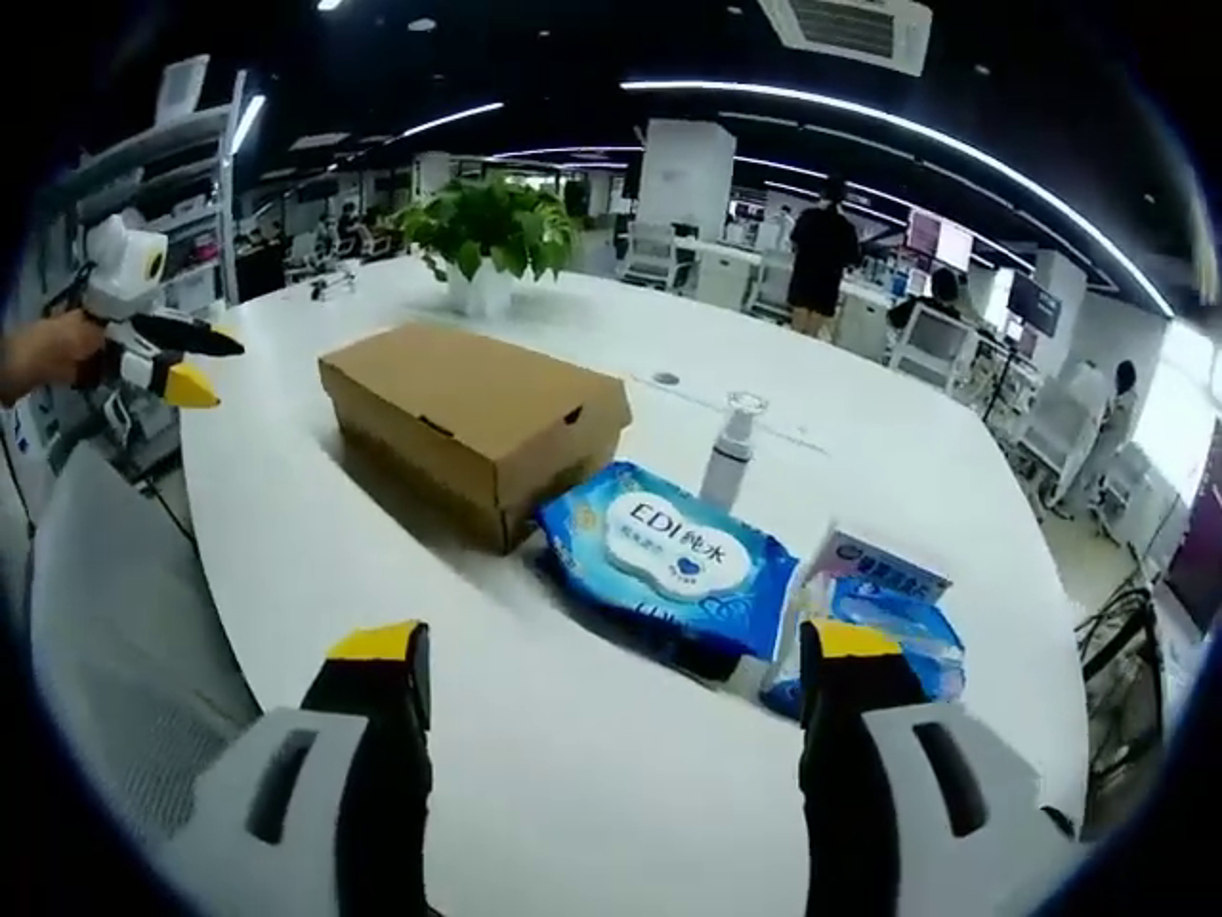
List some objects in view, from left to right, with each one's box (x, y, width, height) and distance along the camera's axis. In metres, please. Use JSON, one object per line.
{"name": "white office chair", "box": [284, 231, 33, 54], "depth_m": 4.026}
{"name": "brown cardboard box", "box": [319, 323, 313, 229], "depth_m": 0.261}
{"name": "white office chair", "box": [355, 224, 38, 36], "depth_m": 4.654}
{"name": "green potted plant", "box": [395, 180, 184, 135], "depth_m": 0.642}
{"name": "blue tissue pack", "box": [538, 462, 258, 197], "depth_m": 0.268}
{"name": "white office chair", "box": [621, 222, 57, 70], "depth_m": 3.198}
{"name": "white office chair", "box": [747, 252, 45, 73], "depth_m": 2.879}
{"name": "blue tissue pack", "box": [760, 577, 206, 141], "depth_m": 0.172}
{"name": "white office chair", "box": [834, 294, 54, 69], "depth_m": 2.420}
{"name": "white office chair", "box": [890, 306, 88, 88], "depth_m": 1.792}

